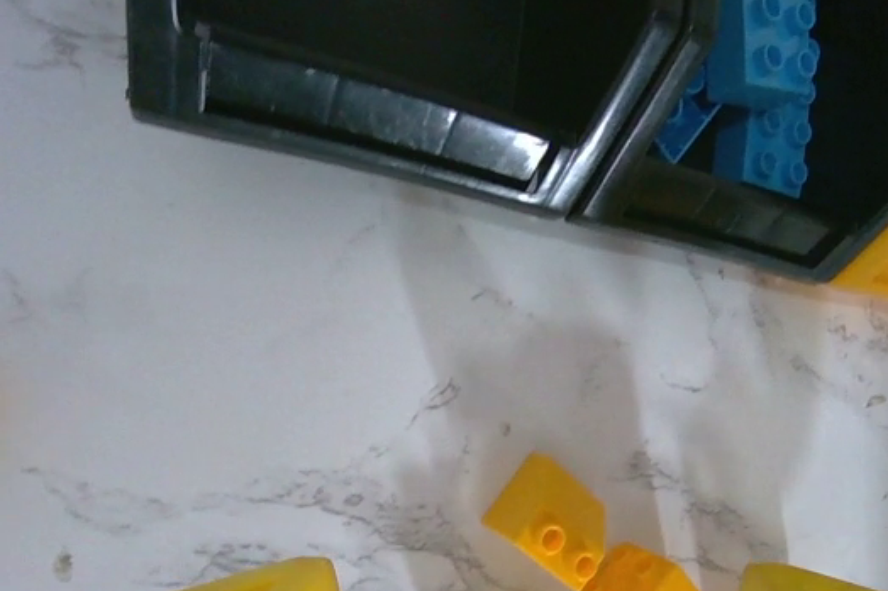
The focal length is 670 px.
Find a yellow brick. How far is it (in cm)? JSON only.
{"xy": [544, 512], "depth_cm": 21.1}
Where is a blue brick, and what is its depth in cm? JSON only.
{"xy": [760, 143], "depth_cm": 25.4}
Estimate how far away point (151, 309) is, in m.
0.184
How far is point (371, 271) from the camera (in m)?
0.211
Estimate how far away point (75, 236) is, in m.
0.175
